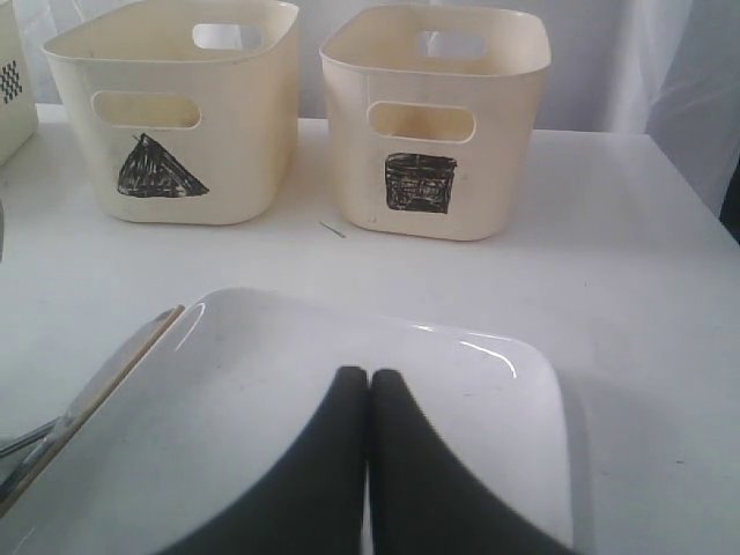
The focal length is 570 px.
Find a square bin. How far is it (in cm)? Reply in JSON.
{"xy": [412, 149], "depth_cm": 47.4}
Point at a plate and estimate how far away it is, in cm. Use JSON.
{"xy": [224, 392], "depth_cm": 37.2}
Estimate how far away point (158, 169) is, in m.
0.505
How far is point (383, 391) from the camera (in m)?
0.109
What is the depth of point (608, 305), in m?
0.451
